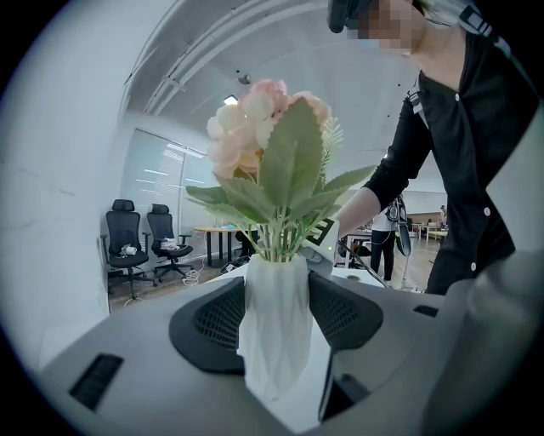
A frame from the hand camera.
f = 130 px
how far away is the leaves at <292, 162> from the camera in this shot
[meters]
0.07 m
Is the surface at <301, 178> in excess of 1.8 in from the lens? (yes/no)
yes
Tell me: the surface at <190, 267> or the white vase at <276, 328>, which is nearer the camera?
the white vase at <276, 328>
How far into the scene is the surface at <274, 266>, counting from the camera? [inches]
3 in
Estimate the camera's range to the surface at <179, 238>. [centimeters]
214 cm
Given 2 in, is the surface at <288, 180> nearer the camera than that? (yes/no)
no
